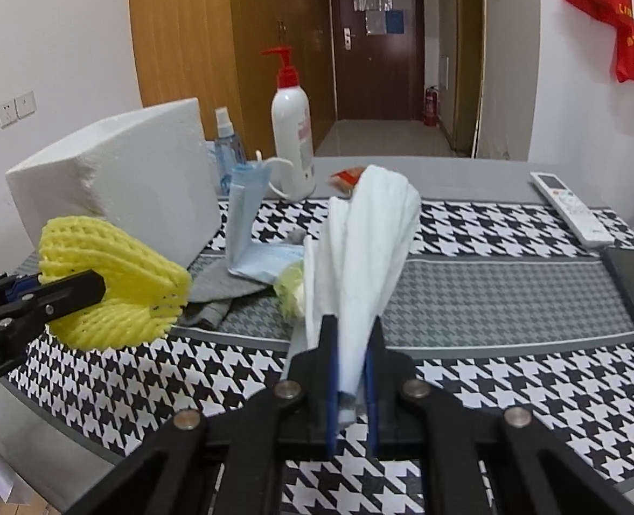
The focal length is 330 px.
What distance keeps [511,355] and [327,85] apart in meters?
3.482

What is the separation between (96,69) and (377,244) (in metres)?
1.622

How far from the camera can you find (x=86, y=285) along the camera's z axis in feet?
0.469

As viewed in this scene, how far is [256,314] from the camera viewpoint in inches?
10.86

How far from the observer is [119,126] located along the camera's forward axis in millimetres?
339

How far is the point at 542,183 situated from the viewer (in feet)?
1.255

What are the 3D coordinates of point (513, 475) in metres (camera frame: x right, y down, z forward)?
(0.037, 0.044, 0.046)

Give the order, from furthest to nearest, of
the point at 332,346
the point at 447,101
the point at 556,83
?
the point at 447,101
the point at 556,83
the point at 332,346

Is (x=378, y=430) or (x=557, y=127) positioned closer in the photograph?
(x=378, y=430)

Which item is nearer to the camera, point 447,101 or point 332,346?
point 332,346

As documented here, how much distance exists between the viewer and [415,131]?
3.186 metres

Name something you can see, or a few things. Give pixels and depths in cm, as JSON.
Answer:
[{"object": "white cloth", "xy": [366, 250], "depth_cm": 12.9}, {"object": "counter", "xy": [511, 283], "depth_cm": 26.5}]

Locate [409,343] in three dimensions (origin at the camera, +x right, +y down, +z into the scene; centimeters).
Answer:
(6.7, 6.5, 23.2)

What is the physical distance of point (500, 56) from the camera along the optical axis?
1.292 metres

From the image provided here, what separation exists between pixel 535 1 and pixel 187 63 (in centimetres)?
154.7

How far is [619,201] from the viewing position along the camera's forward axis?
42.94 inches

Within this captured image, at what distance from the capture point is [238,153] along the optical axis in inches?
17.96

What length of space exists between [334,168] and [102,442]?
0.481 m
